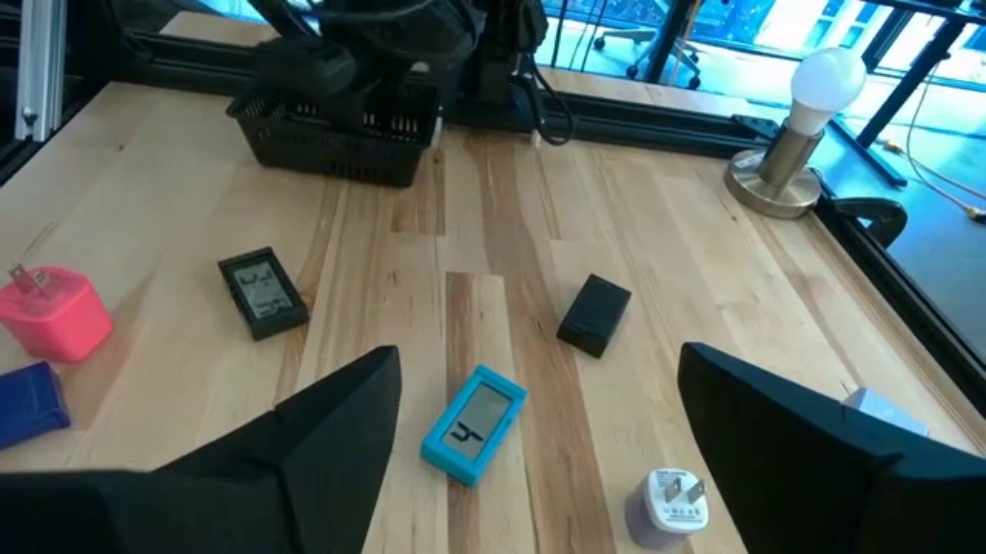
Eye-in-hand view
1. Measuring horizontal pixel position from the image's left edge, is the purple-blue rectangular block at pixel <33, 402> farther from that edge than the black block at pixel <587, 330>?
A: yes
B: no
B: no
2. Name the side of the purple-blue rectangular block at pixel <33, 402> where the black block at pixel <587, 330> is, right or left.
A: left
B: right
B: right
